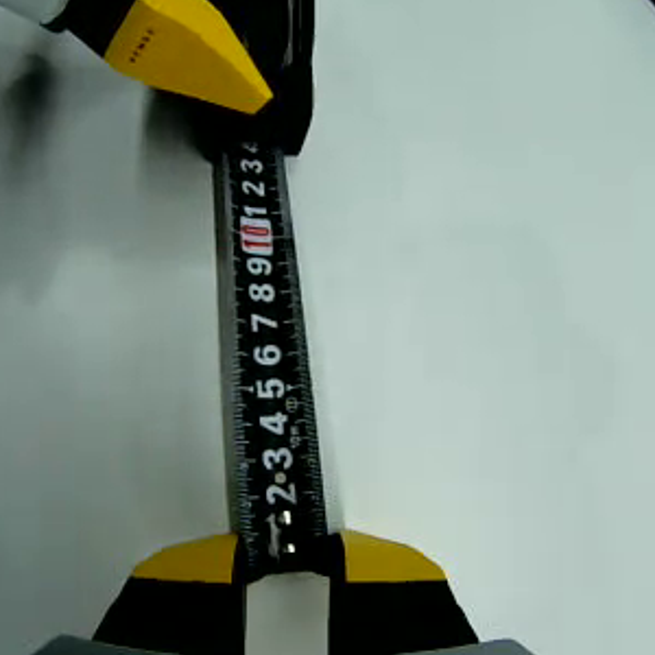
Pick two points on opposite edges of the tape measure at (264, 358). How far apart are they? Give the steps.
True size ≈ 2.3 cm
Edges: (226, 362), (306, 354)
Size in pixels = √((306 - 226)² + (362 - 354)²) = 80 px
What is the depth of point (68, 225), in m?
0.157
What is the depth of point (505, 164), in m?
0.169
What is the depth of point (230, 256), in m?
0.145
